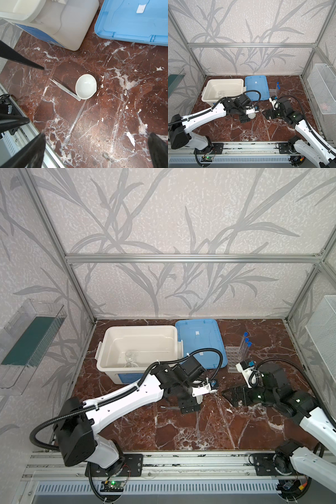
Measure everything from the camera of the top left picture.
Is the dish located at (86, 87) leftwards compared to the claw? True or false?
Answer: True
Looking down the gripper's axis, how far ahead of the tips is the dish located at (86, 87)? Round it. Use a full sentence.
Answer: Along the gripper's pointing direction, the dish located at (86, 87) lies ahead of the fingertips by 7 in.
